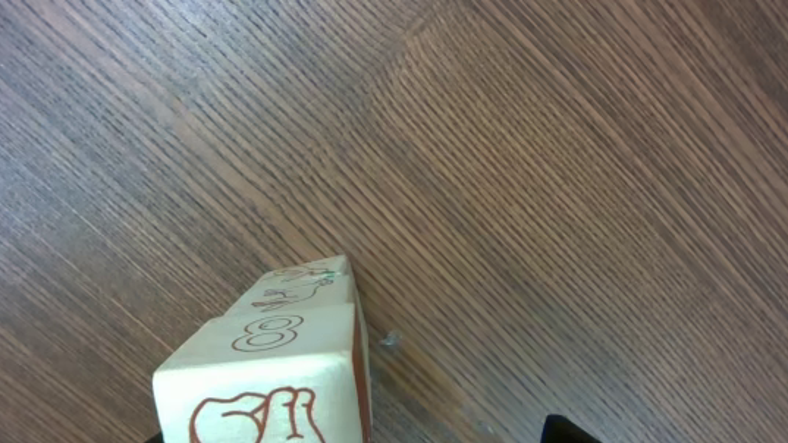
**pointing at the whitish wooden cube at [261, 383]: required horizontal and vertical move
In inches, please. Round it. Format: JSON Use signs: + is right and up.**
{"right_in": -1, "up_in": 1}

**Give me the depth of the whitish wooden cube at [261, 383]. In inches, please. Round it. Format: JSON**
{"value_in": 3}

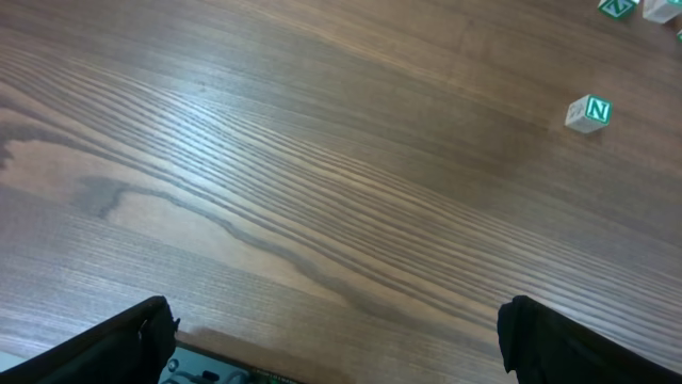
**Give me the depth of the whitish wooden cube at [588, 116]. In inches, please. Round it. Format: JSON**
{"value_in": 15}

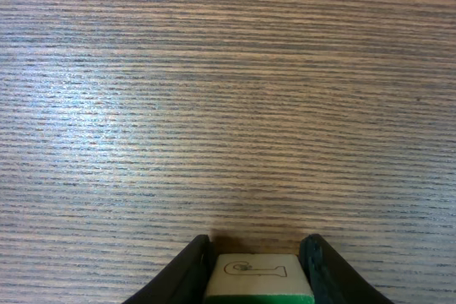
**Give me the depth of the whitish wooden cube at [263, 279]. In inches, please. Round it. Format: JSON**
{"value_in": 3}

